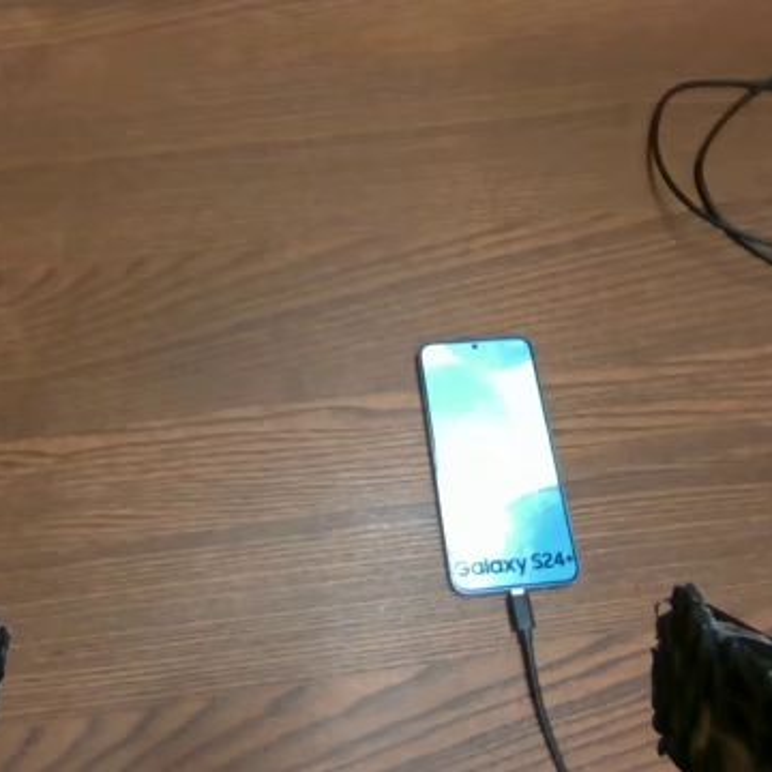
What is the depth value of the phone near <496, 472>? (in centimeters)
42.2 centimeters

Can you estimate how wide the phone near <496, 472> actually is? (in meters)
0.076 meters

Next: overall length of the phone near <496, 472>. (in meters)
0.157 meters

